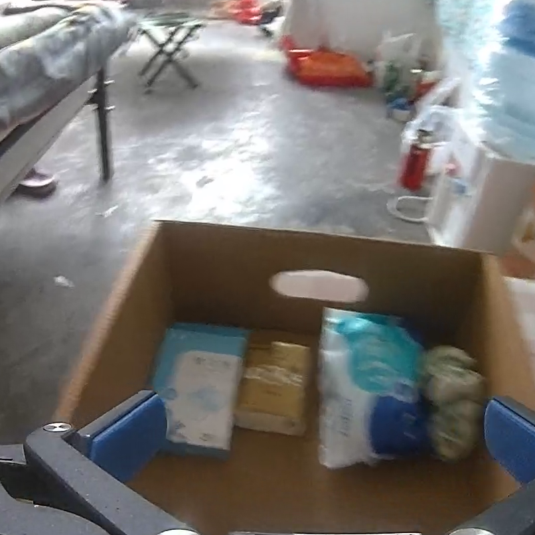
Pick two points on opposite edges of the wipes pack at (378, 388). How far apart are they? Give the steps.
True size: about 7.0 cm
Edge pixels: (320, 388), (417, 388)
Size in pixels = 417 - 320 = 97 px
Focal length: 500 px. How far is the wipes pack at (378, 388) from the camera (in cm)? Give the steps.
Depth = focal length * true size / size in pixels = 500 * 7.0 / 97 = 36.1 cm
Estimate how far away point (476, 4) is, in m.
1.555
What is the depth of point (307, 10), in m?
2.168
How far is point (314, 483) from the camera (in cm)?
33.5
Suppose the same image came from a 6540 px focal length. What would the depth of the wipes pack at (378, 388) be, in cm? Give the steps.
Depth = focal length * true size / size in pixels = 6540 * 7.0 / 97 = 472.0 cm
